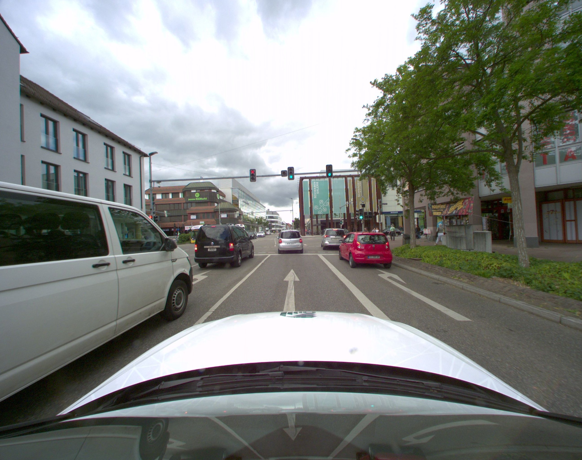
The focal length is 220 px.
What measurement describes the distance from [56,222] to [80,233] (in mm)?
372

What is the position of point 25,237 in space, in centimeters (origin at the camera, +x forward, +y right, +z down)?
(260, -322, 10)

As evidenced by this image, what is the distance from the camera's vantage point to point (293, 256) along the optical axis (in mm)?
12969

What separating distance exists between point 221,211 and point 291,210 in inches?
765

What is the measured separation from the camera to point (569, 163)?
10952mm

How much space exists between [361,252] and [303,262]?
2.87m

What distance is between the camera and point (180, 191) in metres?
63.2

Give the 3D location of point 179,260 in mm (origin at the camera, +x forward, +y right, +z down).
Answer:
(3931, -2082, 570)

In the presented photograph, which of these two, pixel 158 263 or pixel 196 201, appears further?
pixel 196 201

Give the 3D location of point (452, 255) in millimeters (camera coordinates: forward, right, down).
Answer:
(7822, 5663, 961)

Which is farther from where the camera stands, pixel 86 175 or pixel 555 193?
pixel 86 175

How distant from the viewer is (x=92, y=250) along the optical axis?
241 centimetres

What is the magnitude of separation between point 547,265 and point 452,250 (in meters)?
3.03

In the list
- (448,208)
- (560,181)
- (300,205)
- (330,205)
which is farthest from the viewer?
(300,205)

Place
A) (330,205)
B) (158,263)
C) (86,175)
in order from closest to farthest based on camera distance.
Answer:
(158,263)
(86,175)
(330,205)

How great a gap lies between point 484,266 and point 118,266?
8.44 metres

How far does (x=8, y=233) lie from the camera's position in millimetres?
2719

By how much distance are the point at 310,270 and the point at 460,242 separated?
23.1 feet

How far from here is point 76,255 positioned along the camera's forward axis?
6.91 feet

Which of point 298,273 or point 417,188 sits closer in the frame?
point 298,273

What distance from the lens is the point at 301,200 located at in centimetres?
4753

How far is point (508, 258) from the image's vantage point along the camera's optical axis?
22.0ft

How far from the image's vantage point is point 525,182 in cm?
1204
